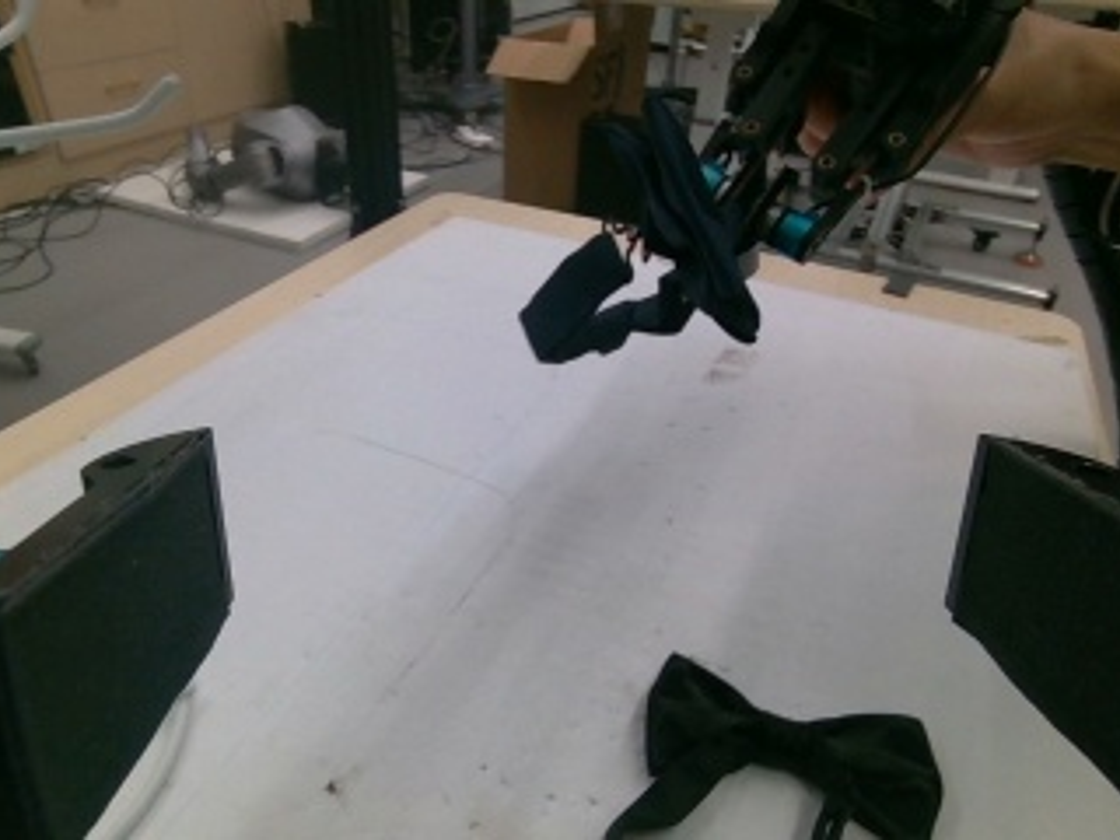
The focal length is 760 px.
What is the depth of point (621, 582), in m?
0.339
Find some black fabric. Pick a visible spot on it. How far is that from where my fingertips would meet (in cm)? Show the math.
Where the fingertips would meet: at (576, 469), depth ≈ 11.4 cm
Black fabric: at (859, 754), depth ≈ 26.0 cm
Ahead = object depth - fingertip depth = 26.0 - 11.4 = 14.6 cm
Right of the fingertips ≈ 11.0 cm
Down from the fingertips ≈ 10.8 cm
Distance = sqrt(ahead^2 + right^2 + down^2) = sqrt(14.6^2 + 11.0^2 + 10.8^2) = 21.2 cm
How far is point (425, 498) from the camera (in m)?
0.382
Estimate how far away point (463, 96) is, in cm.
335.2
